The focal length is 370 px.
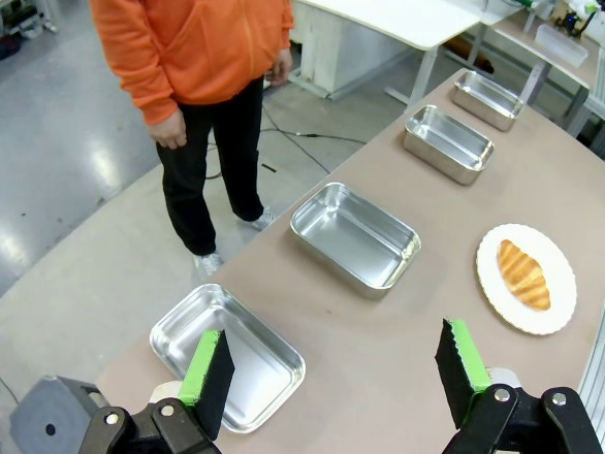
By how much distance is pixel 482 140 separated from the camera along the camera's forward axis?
2.391 feet

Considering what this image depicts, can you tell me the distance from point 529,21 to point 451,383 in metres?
1.771

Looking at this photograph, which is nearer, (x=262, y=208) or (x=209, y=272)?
(x=209, y=272)

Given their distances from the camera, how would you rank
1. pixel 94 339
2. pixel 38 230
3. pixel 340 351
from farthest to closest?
pixel 38 230 > pixel 94 339 > pixel 340 351

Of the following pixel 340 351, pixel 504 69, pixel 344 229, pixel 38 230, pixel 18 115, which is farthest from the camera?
pixel 504 69

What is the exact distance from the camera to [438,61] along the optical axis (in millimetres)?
2631

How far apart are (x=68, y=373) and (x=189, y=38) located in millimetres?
1353

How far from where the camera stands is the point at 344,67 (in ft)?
7.011

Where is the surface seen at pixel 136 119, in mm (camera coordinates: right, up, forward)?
(-1030, 674, 2113)

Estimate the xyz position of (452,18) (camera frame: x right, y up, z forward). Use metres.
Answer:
(0.599, 0.843, 1.258)

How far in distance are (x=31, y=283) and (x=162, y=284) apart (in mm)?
701

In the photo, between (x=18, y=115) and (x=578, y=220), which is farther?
(x=18, y=115)

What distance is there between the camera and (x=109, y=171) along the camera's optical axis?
186.1cm

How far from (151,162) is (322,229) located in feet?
5.257

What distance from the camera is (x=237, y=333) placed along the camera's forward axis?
1.639 ft

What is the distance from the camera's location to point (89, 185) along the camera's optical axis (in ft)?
5.904

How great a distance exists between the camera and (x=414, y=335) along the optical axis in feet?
1.715

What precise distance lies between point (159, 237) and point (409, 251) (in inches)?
53.81

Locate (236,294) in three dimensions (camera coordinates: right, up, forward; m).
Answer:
(-0.097, -0.099, 0.540)

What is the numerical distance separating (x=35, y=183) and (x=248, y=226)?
4.381ft

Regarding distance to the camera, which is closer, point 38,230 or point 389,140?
point 389,140

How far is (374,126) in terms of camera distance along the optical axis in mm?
2181

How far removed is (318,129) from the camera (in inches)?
83.71
